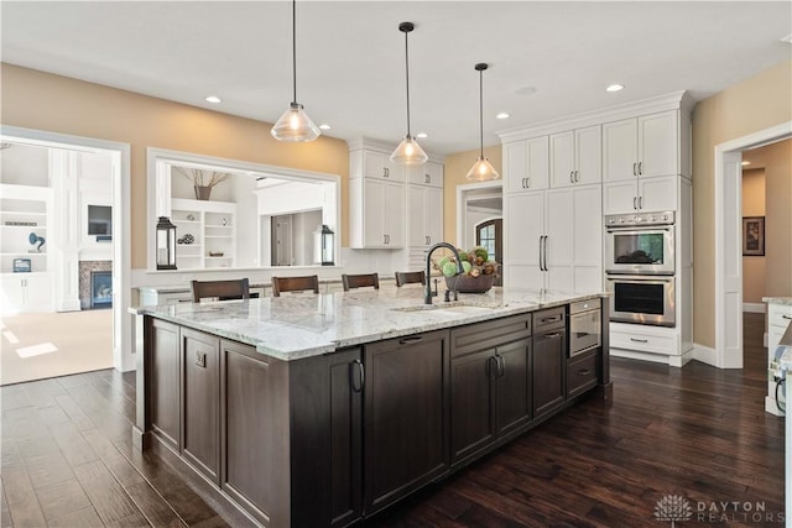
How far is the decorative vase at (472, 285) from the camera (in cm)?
317.6
